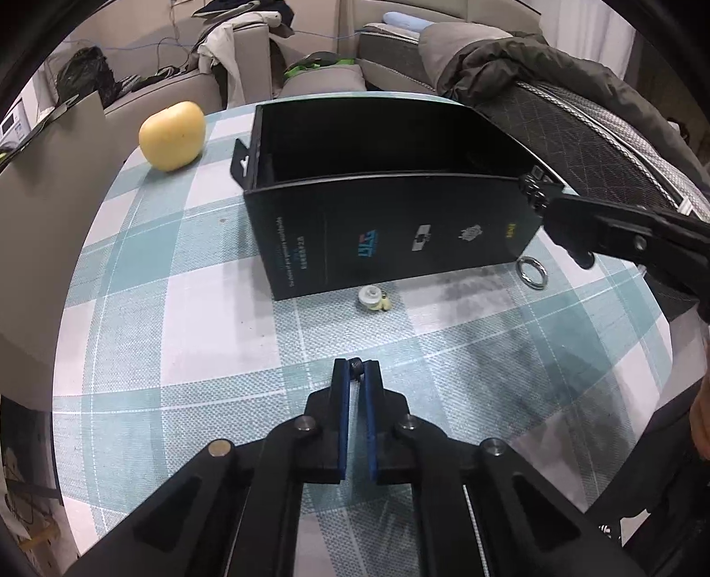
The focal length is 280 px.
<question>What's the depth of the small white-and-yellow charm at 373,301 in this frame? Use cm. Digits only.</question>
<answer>14</answer>
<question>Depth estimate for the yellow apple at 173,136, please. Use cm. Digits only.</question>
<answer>19</answer>
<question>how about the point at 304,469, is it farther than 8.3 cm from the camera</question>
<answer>No.</answer>
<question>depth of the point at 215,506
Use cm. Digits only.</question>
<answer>4</answer>
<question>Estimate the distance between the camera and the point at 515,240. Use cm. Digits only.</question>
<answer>16</answer>
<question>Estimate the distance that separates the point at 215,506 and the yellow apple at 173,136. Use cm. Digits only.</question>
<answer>28</answer>
